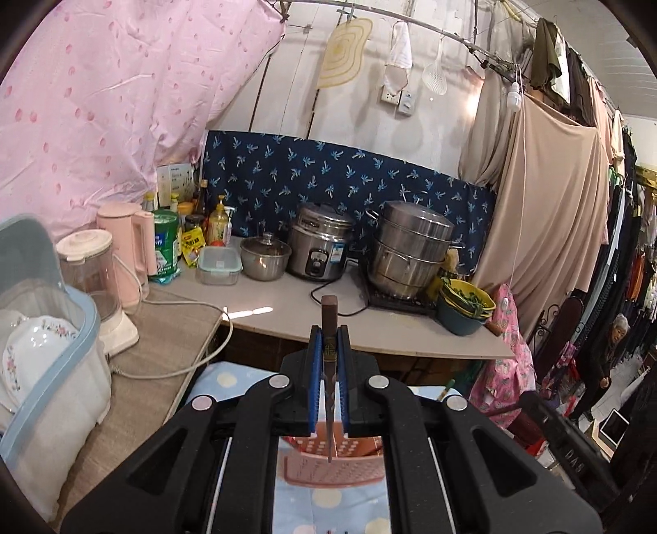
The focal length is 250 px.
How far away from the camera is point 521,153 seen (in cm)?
87.8

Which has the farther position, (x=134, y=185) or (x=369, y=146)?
(x=369, y=146)

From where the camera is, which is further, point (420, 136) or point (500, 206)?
point (420, 136)

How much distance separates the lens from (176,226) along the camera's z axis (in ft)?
2.174

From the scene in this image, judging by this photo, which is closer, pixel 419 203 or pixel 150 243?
pixel 150 243

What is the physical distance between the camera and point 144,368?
14.45 inches

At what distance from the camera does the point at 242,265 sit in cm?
86.1

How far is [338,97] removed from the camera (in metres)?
1.019

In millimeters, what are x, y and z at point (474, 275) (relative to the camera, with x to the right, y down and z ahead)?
(731, 50, 1126)

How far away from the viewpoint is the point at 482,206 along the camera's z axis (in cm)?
108.6

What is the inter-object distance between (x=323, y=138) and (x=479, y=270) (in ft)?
3.289

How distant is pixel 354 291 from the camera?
97.7 cm

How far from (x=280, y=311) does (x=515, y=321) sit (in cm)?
106.1

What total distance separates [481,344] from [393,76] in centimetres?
111.0

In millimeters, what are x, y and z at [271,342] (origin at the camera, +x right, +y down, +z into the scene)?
(-198, 260, 816)

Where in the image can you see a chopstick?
(329,329)

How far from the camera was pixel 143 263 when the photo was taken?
1.623 feet

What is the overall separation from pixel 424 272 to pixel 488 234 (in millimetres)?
545
